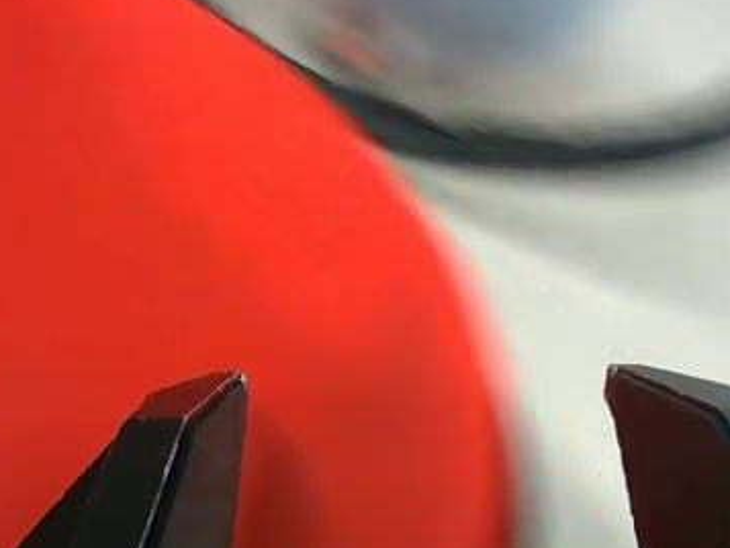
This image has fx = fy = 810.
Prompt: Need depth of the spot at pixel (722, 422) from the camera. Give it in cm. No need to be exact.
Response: 8

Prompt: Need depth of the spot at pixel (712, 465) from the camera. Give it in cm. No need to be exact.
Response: 8

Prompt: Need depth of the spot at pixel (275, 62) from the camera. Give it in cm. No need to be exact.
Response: 14

